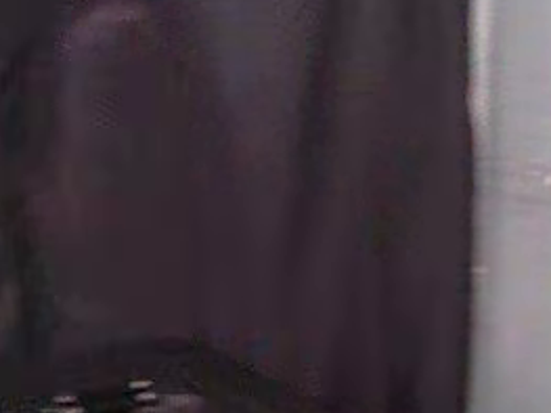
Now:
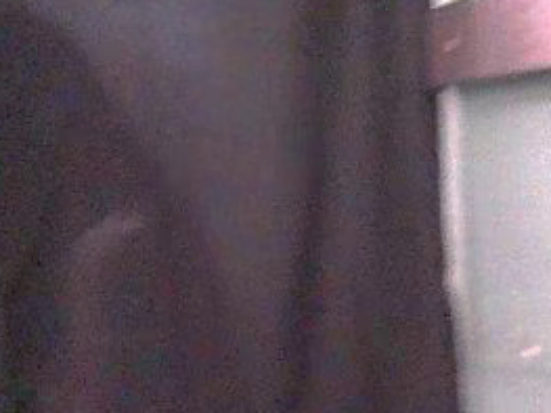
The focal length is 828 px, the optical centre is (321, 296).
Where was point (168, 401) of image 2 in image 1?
[168, 214]
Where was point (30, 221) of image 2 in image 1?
[21, 3]
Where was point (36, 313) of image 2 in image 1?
[29, 108]
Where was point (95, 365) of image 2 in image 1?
[92, 170]
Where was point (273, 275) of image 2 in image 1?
[284, 84]
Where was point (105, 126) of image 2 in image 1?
out of view
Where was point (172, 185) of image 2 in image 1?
out of view
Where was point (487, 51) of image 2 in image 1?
out of view
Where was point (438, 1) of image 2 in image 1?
out of view
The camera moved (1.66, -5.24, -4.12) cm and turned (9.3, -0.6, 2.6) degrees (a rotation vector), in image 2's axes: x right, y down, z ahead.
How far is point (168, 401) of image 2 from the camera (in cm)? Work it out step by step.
In image 1: (168, 214)
Lens distortion: small
With the camera's turn undone = (168, 214) rotated by (-9.3, 0.6, -2.6) degrees = (177, 356)
Disparity in y = 356 - 401 = -45 px
Pixels from centre = 356 - 296 = 60 px
Depth = (focal length × move down - pixels from centre × move ahead) / disparity = (828 × (-5.24) - 60 × (-4.12)) / (-45) = (-4338.72 - (-247.2)) / (-45) = -4091.52 / (-45) = 90.9 cm
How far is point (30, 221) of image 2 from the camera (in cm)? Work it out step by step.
In image 1: (21, 3)
Lens distortion: small
With the camera's turn undone = (21, 3) rotated by (-9.3, 0.6, -2.6) degrees = (33, 161)
Disparity in y = 161 - 221 = -60 px
Pixels from centre = 161 - 296 = -135 px
Depth = (focal length × move down - pixels from centre × move ahead) / disparity = (828 × (-5.24) - (-135) × (-4.12)) / (-60) = (-4338.72 - 556.2) / (-60) = -4894.92 / (-60) = 81.6 cm
